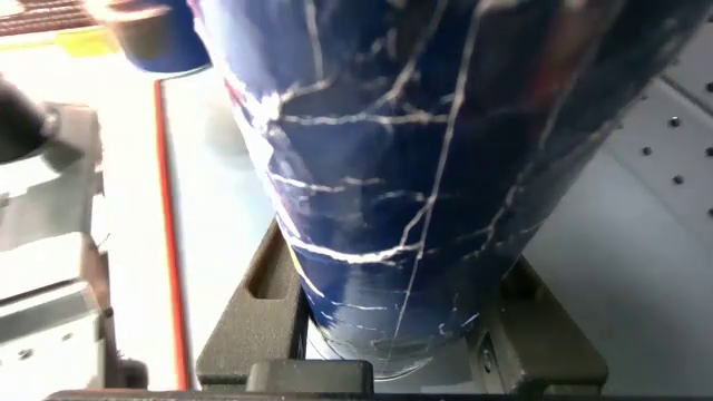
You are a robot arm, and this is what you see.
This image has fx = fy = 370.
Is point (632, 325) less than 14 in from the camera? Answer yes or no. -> Yes.
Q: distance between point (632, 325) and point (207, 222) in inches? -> Approx. 9.8 in.
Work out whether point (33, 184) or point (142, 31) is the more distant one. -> Point (33, 184).
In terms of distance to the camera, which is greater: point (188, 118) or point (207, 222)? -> Point (188, 118).
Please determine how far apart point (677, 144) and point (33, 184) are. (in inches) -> Approx. 22.1 in.
